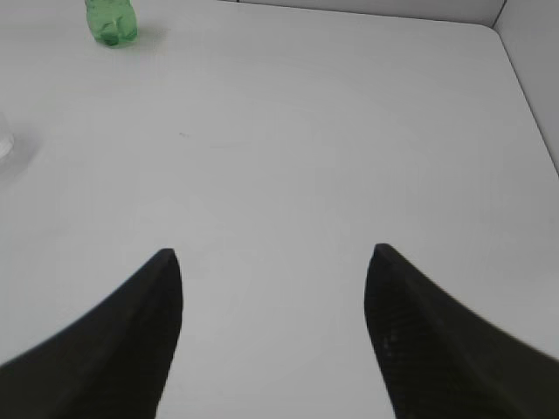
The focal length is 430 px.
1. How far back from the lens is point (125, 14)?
55.0 cm
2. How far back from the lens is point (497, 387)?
6.0 cm
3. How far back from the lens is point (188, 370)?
32.0 cm
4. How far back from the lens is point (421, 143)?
48.0 cm
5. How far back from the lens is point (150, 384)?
9.4 cm
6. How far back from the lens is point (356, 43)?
59.9 cm
